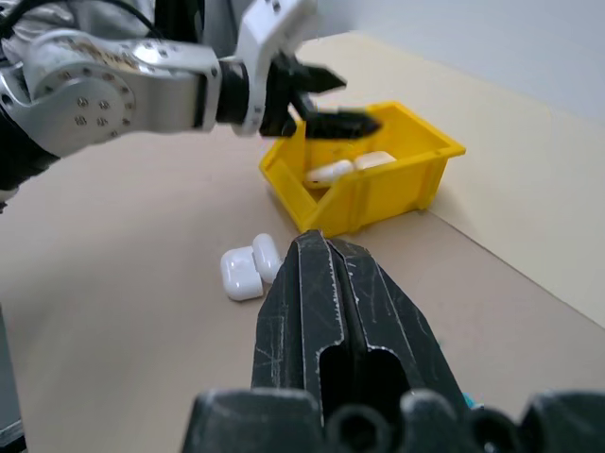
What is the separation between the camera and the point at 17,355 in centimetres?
26.4

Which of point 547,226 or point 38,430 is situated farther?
point 547,226

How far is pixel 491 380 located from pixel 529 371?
1.23 inches

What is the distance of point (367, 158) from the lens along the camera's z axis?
1.359ft

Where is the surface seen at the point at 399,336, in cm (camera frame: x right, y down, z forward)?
(1.7, 1.8, 6.1)

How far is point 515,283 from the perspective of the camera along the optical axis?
1.044 feet

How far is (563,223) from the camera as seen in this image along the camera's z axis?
378 millimetres

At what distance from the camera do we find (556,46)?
53.7 centimetres

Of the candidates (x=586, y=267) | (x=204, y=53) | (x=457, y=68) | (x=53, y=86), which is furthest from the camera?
(x=457, y=68)

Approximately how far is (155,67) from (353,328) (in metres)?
0.234

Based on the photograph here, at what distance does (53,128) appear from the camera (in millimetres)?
223

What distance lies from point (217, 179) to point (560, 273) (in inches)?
13.75

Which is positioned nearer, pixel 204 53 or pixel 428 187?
pixel 204 53

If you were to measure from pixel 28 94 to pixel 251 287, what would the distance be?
0.627 feet

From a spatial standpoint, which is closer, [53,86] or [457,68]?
[53,86]

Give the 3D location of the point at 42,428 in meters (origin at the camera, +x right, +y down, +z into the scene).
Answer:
(-0.158, 0.126, 0.229)

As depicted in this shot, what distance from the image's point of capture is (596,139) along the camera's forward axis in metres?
0.510

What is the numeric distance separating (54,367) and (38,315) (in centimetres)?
5.4

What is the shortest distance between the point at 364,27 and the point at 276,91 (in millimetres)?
636

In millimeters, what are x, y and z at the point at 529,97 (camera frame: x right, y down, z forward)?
(372, -206, 591)

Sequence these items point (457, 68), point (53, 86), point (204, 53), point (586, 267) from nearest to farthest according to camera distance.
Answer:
point (53, 86)
point (204, 53)
point (586, 267)
point (457, 68)

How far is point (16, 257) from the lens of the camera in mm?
333

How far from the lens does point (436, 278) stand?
32.1 centimetres
